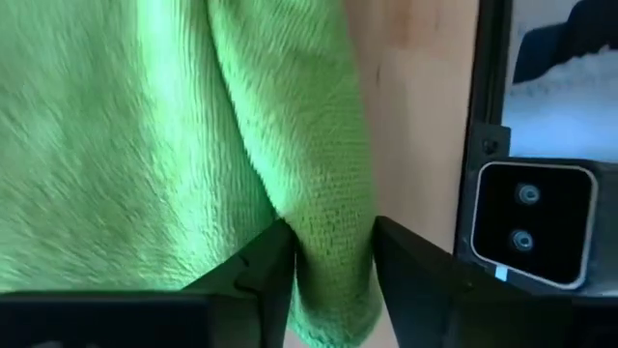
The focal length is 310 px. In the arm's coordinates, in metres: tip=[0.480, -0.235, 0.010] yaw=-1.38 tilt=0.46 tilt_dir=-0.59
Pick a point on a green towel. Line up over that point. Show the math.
Green towel: at (183, 131)
Where the gripper would land: (340, 231)
Offset right in the image ~ -0.052 m
Offset up in the image ~ 0.035 m
Image right, in the arm's axes = (cos(yaw), sin(yaw)) = (cos(-1.38), sin(-1.38)) = (0.190, -0.982)
Image up, in the arm's axes = (-sin(yaw), cos(yaw)) = (0.982, 0.190)
Move = offset right * image right + offset up * image up = -0.052 * (0.190, -0.982) + 0.035 * (0.982, 0.190) = (0.024, 0.058) m
Goal = tip + move = (0.480, -0.235) + (0.024, 0.058) = (0.504, -0.177) m
Distance to move = sqrt(0.024**2 + 0.058**2) = 0.063 m
Lined up before moving (within 0.02 m)? 0.063 >= 0.02, so no
